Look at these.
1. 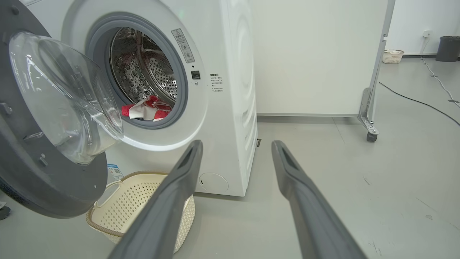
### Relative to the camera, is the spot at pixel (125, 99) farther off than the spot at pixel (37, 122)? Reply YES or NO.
YES.

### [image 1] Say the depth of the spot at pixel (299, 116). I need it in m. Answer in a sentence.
Seen from the camera, the spot at pixel (299, 116) lies at a depth of 1.155 meters.

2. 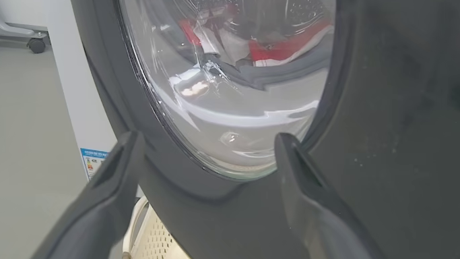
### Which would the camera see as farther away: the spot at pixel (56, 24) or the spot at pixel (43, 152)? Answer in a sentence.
Measured from the camera, the farther of the spot at pixel (56, 24) and the spot at pixel (43, 152) is the spot at pixel (43, 152).

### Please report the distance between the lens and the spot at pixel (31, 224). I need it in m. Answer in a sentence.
The distance between the lens and the spot at pixel (31, 224) is 0.593 meters.

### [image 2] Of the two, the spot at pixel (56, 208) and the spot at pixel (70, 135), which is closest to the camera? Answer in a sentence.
Between the spot at pixel (56, 208) and the spot at pixel (70, 135), the one closer to the camera is the spot at pixel (56, 208).

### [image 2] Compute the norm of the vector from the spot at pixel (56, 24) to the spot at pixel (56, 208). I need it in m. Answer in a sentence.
Measured point to point, the spot at pixel (56, 24) and the spot at pixel (56, 208) are 0.369 meters apart.

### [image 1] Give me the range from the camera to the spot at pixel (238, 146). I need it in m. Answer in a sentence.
The spot at pixel (238, 146) lies at roughly 0.513 meters from the camera.

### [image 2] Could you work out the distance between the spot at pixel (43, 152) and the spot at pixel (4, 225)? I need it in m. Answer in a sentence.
As the crow flies, the spot at pixel (43, 152) to the spot at pixel (4, 225) is 0.195 meters.

